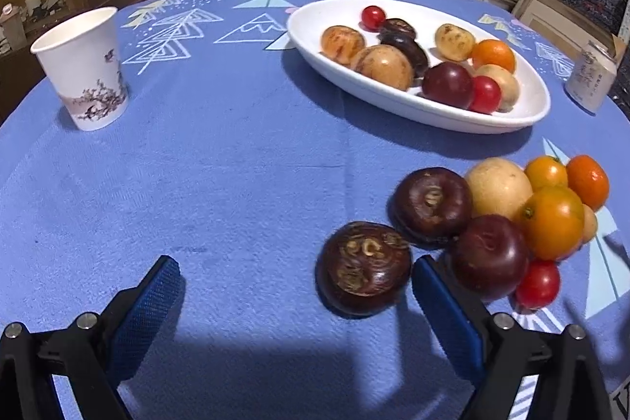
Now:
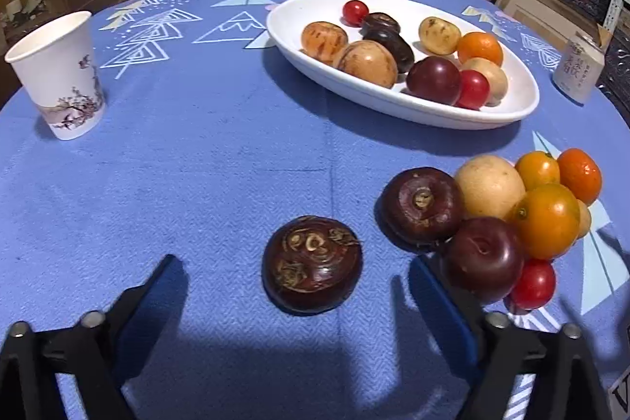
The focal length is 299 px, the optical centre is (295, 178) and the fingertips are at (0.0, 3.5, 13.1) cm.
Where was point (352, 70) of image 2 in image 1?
[370, 73]
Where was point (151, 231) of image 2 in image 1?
[171, 219]
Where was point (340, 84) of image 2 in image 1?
[357, 86]
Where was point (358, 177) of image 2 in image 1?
[372, 175]
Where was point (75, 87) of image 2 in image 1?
[100, 80]
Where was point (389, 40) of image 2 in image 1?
[405, 45]
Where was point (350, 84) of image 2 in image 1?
[366, 87]
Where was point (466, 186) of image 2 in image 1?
[475, 185]
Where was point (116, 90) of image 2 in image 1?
[138, 86]
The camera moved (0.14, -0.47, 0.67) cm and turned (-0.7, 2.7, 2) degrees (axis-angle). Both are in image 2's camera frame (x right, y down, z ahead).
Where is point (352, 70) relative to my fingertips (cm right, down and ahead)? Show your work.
Match in image 1: (370, 73)
Lens distortion: small
With the camera's turn undone = (370, 73) rotated by (0.7, -2.7, -2) degrees = (352, 68)
Parallax in y = 68 − 70 = -2 px, too small to triangulate
Depth ≈ 17.4 cm
Right of the camera ≈ 3.6 cm
Down from the camera ≈ -6.7 cm
Offset = (right, down, depth) − fingertips = (3.6, -6.7, 17.4) − (0.0, 3.5, 13.1) = (3.6, -10.2, 4.3) cm
Between the fingers? no
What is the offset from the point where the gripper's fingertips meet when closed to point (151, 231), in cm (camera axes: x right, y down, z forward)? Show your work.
Match in image 1: (171, 219)
Lens distortion: too large to triangulate
Depth ≈ 13.7 cm
Right of the camera ≈ -7.3 cm
Down from the camera ≈ 2.7 cm
Offset = (right, down, depth) − fingertips = (-7.3, 2.7, 13.7) − (0.0, 3.5, 13.1) = (-7.3, -0.8, 0.6) cm
Between the fingers? no
